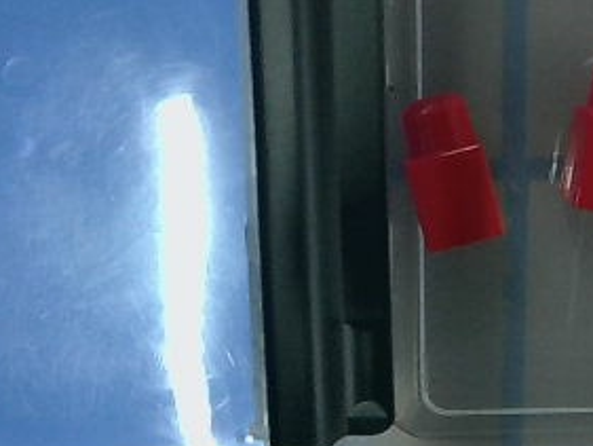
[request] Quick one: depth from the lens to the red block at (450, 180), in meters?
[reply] 0.377 m
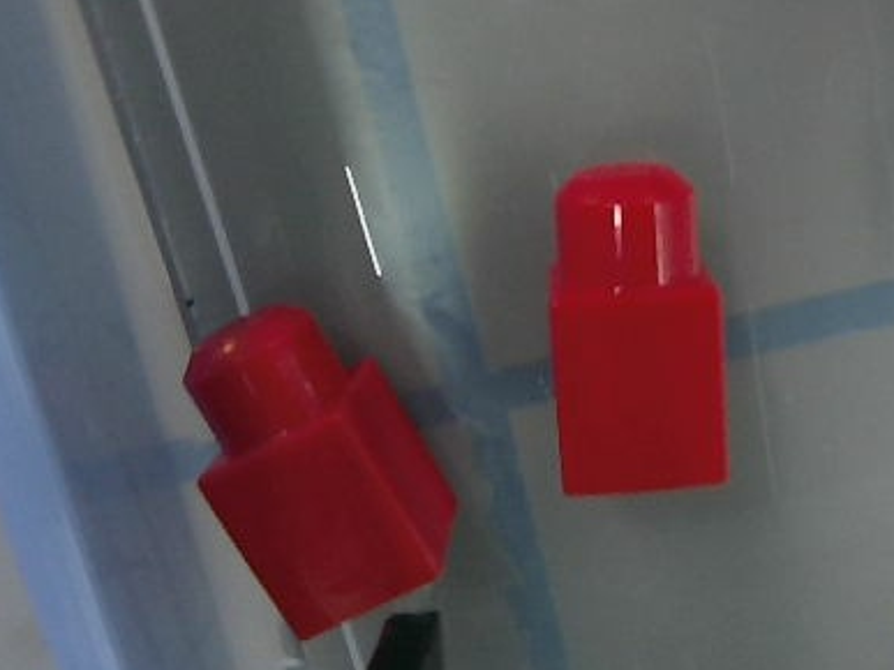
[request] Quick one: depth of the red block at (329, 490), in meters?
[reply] 0.196 m
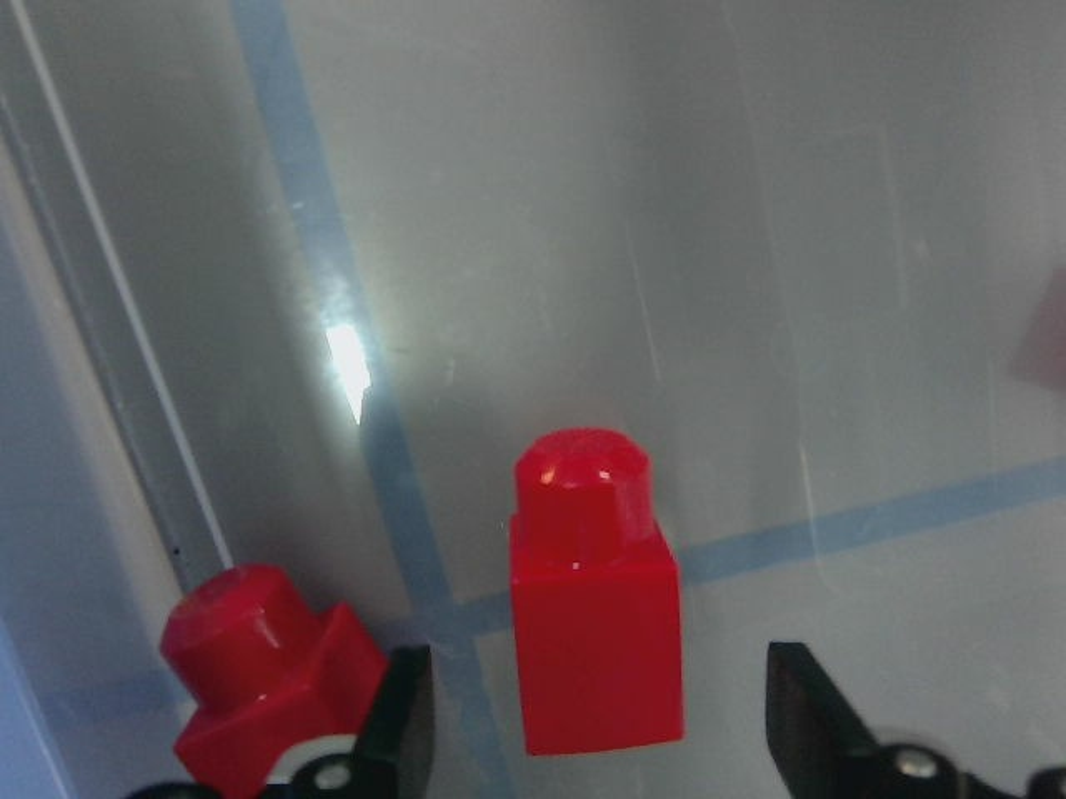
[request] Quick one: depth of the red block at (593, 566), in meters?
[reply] 0.141 m
